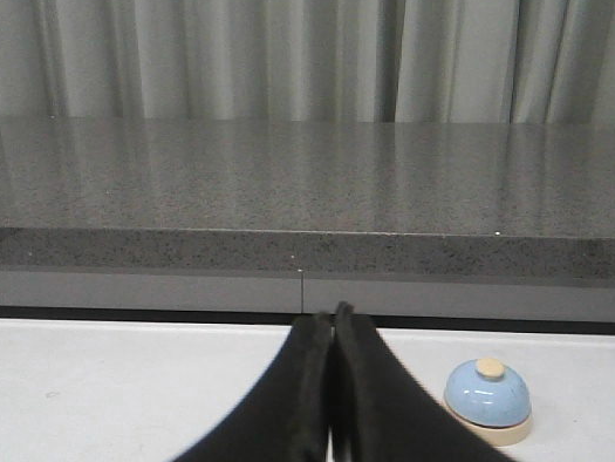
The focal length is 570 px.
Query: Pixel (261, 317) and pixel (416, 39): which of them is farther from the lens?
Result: pixel (416, 39)
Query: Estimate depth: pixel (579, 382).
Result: around 0.454 metres
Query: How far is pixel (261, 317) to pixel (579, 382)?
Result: around 0.284 metres
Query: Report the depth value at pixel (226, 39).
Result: around 1.084 metres
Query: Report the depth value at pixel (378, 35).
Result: around 1.055 metres
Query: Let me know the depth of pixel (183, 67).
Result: around 1.142 metres
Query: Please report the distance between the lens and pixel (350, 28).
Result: around 1.083 metres
